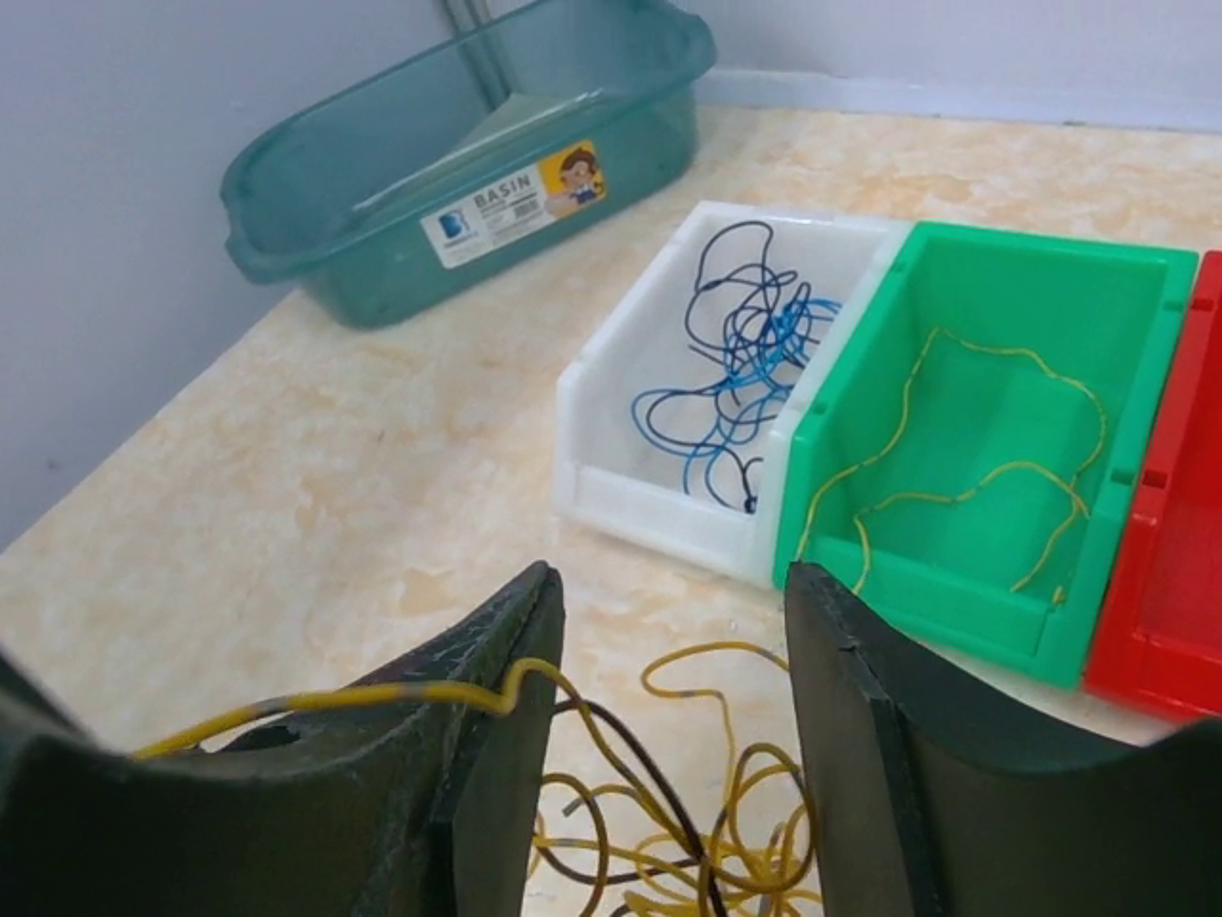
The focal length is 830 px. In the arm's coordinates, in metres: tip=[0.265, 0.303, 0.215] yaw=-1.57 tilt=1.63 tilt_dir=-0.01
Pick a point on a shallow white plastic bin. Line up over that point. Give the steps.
Shallow white plastic bin: pixel (617, 472)
Where the gripper would land: (827, 901)
Gap right in the picture: about -0.079 m
Gap up in the picture: about 0.191 m
Picture right, in the arm's axes = (cos(yaw), sin(yaw)) = (cos(-1.57), sin(-1.57)) = (0.001, -1.000)
Picture up, in the arm's axes = (-sin(yaw), cos(yaw)) = (1.000, 0.001)
Move = gap right * picture right + gap up * picture up = -0.079 * (0.001, -1.000) + 0.191 * (1.000, 0.001) = (0.191, 0.079) m
Goal = tip + move = (0.265, 0.303) + (0.191, 0.079) = (0.456, 0.382) m
Length of the move = sqrt(0.191^2 + 0.079^2) = 0.207 m
Lined up already (within 0.02 m)? 0.207 >= 0.02, so no
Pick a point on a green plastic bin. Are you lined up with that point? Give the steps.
Green plastic bin: pixel (1005, 300)
Where the gripper would land: (827, 901)
Gap right in the picture: about 0.117 m
Gap up in the picture: about 0.231 m
Picture right, in the arm's axes = (cos(yaw), sin(yaw)) = (cos(-1.57), sin(-1.57)) = (0.001, -1.000)
Picture up, in the arm's axes = (-sin(yaw), cos(yaw)) = (1.000, 0.001)
Move = gap right * picture right + gap up * picture up = 0.117 * (0.001, -1.000) + 0.231 * (1.000, 0.001) = (0.231, -0.117) m
Goal = tip + move = (0.265, 0.303) + (0.231, -0.117) = (0.496, 0.186) m
Length of the move = sqrt(0.231^2 + (-0.117)^2) = 0.259 m
Lined up (within 0.02 m)? 0.259 >= 0.02, so no
